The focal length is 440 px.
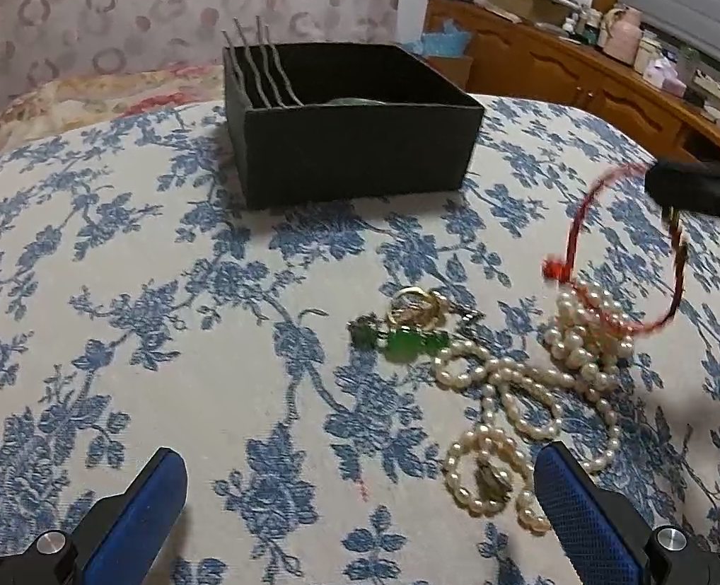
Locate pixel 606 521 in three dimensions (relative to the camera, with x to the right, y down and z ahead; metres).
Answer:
(0.052, 0.047, 0.071)

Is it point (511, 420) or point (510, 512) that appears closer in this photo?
point (510, 512)

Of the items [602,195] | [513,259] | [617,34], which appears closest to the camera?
[513,259]

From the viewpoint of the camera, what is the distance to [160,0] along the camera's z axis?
147.0 cm

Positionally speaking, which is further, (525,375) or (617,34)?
(617,34)

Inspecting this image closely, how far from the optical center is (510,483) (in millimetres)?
131

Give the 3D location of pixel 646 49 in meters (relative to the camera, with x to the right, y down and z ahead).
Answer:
(1.071, -0.948, 1.190)

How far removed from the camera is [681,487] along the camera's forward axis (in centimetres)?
13.2

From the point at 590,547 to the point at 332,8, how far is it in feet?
7.453

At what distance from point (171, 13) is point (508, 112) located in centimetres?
187.9

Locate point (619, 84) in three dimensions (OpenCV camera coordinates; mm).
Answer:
(871, -724, 1162)

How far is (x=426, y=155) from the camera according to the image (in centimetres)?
22.8

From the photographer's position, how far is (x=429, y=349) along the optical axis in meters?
0.168

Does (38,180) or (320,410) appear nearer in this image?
(320,410)

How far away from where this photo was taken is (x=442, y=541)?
4.57 inches

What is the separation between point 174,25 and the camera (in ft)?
5.207

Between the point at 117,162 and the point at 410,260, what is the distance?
202mm

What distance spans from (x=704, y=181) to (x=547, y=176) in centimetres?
19.0

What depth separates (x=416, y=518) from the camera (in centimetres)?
12.1

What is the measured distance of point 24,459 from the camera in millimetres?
111

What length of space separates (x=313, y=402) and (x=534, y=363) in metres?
0.092

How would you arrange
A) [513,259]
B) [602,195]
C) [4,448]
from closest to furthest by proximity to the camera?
[4,448] < [513,259] < [602,195]

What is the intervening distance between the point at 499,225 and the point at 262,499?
19.0 cm
